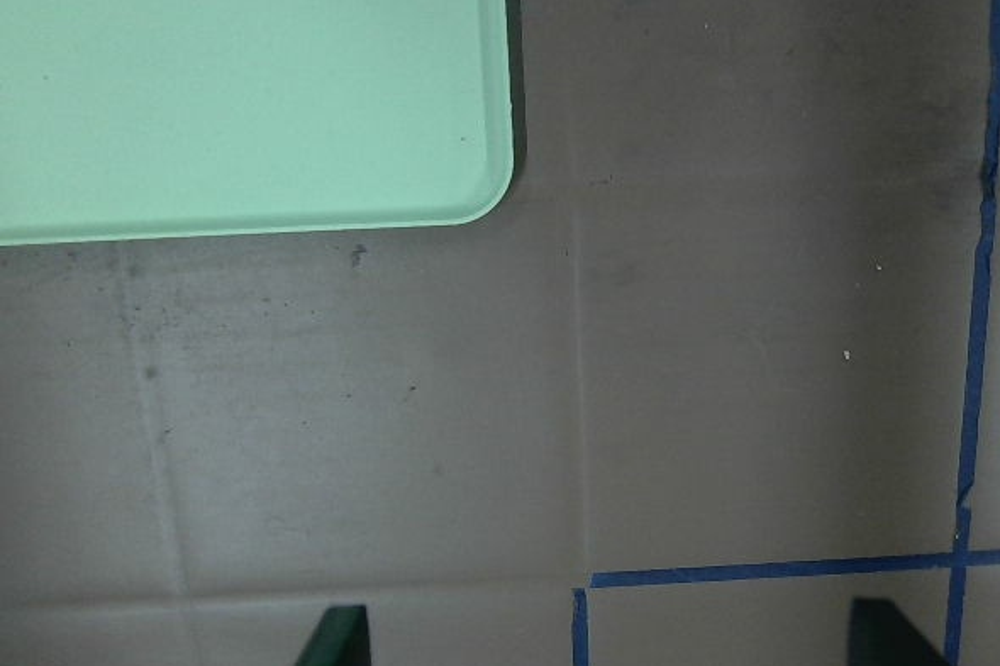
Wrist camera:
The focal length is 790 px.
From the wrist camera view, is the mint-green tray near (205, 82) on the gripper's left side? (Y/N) Y.
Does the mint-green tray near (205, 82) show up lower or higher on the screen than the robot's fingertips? Higher.
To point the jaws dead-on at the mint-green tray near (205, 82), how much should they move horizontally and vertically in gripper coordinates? Left 7.5 inches, up 6.5 inches.
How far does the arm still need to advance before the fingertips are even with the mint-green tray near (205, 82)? Around 10.5 inches.
